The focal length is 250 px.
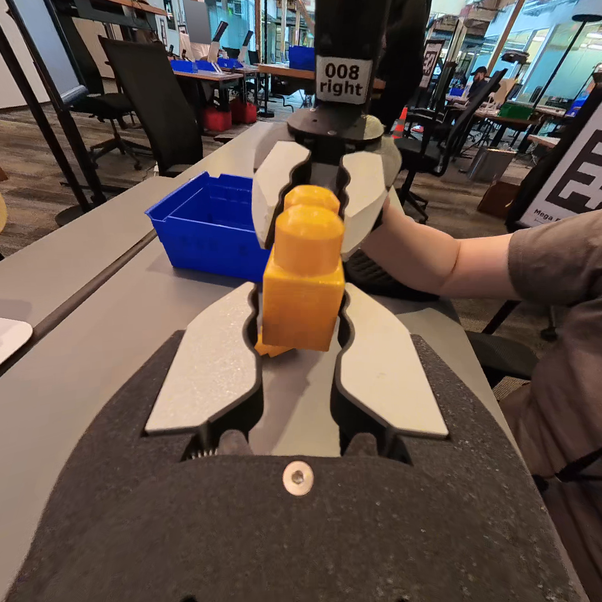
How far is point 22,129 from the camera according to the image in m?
3.168

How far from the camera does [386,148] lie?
17.7cm

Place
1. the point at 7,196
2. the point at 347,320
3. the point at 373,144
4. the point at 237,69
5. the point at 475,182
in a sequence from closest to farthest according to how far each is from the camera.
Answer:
the point at 347,320, the point at 373,144, the point at 7,196, the point at 475,182, the point at 237,69

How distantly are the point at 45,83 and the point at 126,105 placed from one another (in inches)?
96.21

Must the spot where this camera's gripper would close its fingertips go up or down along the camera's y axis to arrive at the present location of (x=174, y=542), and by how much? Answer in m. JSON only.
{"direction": "down", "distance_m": 0.047}

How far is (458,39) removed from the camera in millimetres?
3876

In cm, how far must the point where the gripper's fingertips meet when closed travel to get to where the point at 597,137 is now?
80.0

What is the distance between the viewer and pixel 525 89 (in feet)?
15.214

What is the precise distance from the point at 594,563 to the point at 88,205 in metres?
2.399

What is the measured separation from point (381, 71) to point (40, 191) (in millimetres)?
2681

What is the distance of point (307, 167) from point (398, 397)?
0.503 ft

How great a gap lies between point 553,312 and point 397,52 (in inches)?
66.97

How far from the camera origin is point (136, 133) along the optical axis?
352.5 centimetres

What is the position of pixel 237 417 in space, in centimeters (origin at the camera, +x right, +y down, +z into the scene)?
(-1.7, 3.2, 6.8)

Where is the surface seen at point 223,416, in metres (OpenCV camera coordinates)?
(-0.020, 0.030, 0.065)

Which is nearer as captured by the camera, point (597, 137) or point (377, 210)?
point (377, 210)

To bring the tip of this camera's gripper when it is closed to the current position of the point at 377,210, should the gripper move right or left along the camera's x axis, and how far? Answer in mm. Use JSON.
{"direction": "right", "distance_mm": 44}

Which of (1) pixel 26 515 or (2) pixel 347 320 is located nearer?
(2) pixel 347 320

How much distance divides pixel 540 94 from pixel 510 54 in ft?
3.706

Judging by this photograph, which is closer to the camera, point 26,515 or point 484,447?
point 484,447

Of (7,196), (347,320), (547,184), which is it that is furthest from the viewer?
(7,196)

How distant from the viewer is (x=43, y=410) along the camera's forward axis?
256mm

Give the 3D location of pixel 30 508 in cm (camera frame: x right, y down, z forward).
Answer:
(-21.8, 16.7, 20.3)

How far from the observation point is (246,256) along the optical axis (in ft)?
1.289

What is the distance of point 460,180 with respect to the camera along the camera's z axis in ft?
11.712

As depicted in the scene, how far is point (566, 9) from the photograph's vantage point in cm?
434.9

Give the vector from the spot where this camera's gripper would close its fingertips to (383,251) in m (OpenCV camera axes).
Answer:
(0.122, -0.065, 0.227)
